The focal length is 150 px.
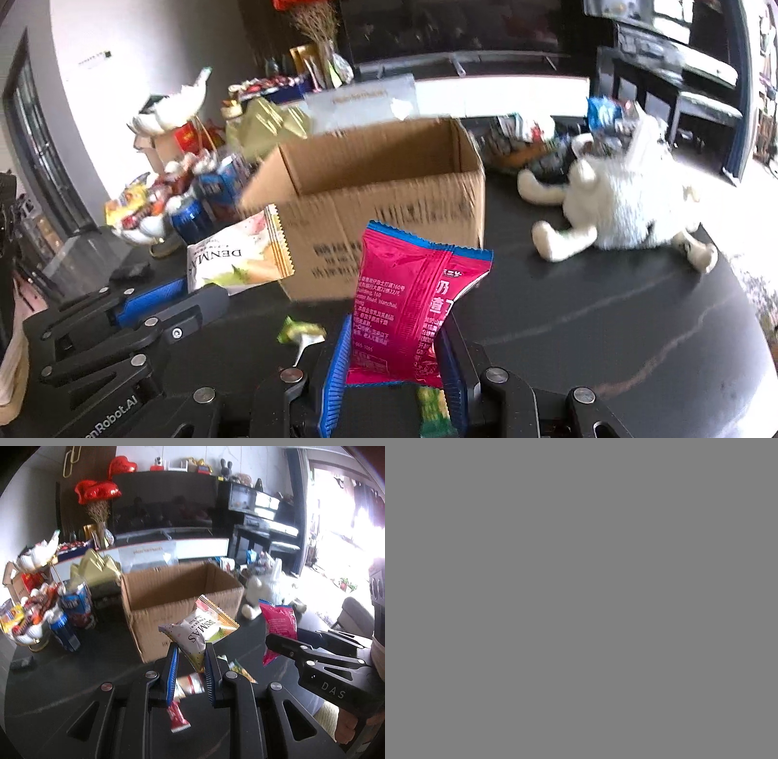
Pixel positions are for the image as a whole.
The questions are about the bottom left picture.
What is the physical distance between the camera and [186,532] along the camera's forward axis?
1.573 metres

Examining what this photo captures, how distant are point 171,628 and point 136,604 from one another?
28.5 cm

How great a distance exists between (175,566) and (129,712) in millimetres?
341

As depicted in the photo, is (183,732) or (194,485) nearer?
(183,732)

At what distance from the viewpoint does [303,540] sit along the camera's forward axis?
151.1 centimetres

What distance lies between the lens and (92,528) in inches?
43.67

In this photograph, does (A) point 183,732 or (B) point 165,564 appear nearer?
(A) point 183,732

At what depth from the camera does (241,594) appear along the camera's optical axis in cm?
29.5

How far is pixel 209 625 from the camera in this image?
12.1 cm

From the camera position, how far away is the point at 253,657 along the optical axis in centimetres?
33.2

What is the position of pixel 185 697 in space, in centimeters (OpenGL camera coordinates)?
(-1.1, -16.7, -24.8)

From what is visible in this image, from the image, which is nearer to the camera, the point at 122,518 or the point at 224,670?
the point at 224,670

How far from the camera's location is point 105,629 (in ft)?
1.233

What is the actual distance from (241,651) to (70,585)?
1.796 feet

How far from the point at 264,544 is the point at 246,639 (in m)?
1.636

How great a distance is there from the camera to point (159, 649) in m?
0.295

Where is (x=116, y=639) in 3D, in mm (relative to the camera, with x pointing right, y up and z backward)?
(-197, -79, -355)
